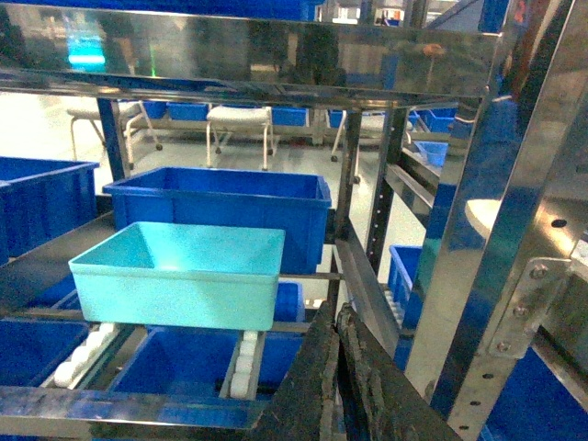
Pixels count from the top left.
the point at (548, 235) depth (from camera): 311 millimeters
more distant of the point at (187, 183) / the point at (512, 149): the point at (187, 183)
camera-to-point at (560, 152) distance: 255 millimeters
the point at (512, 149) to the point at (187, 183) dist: 1004 millimeters
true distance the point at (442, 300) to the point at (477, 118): 173 millimeters
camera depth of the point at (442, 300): 346 millimeters
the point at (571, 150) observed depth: 253 millimeters
